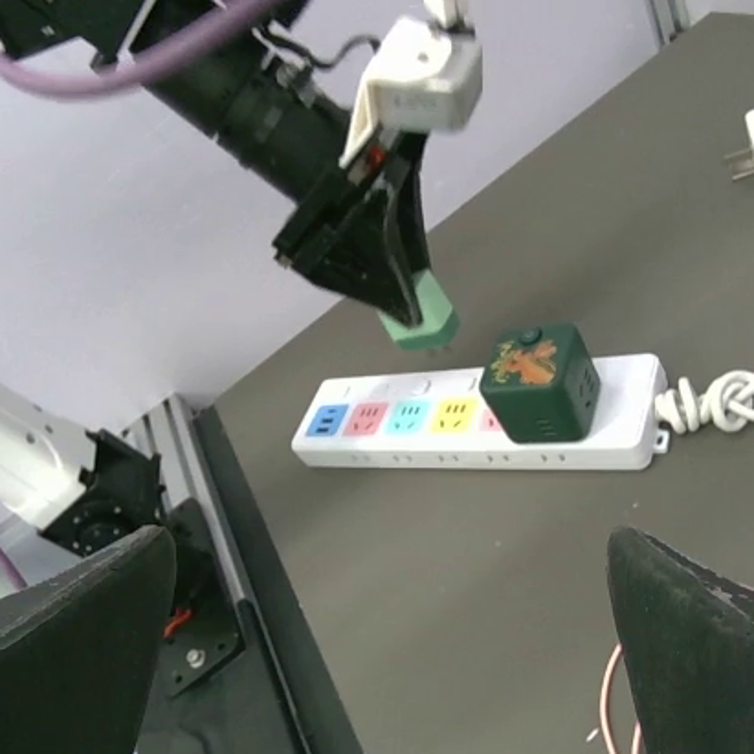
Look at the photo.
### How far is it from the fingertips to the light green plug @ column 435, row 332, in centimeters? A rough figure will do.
Approx. 33 cm.

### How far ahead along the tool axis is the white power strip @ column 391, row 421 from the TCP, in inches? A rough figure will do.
Approx. 12 in.

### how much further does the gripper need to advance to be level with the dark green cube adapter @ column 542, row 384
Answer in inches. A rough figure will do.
Approx. 9 in.

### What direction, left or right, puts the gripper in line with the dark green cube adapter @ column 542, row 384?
Right.

